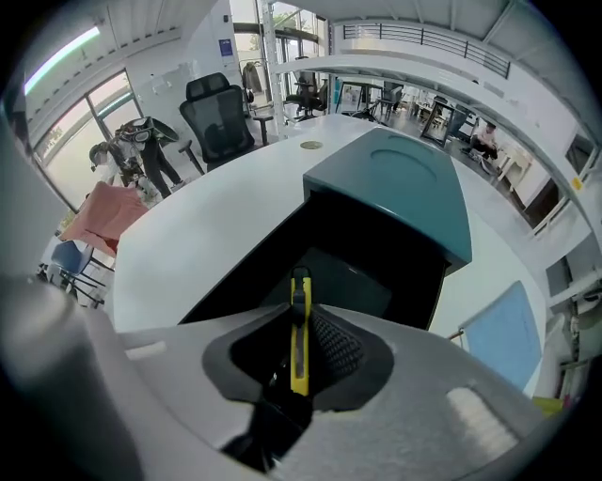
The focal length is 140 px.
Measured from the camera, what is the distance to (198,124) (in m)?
0.80

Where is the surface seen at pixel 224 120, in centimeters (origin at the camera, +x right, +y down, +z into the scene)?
(-62.8, -93.1, 87.9)

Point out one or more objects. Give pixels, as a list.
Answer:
- yellow utility knife [299, 367]

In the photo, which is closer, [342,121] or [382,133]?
[382,133]

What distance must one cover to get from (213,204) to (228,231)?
0.12 metres

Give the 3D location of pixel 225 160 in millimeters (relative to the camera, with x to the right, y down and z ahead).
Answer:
(-648, -639, 1037)

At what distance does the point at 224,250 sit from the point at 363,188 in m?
0.27

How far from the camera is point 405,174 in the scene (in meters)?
0.13

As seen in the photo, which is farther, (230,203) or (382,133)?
(230,203)

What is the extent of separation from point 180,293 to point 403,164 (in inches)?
16.54

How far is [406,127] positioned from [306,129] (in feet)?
9.09

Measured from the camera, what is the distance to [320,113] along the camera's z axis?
184.8 centimetres

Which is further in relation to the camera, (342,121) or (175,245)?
(342,121)

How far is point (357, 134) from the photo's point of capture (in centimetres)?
61.5

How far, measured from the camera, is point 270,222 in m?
0.30

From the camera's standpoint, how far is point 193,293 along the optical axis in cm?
22.2

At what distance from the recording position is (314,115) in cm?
181.8

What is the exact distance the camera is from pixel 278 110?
640mm
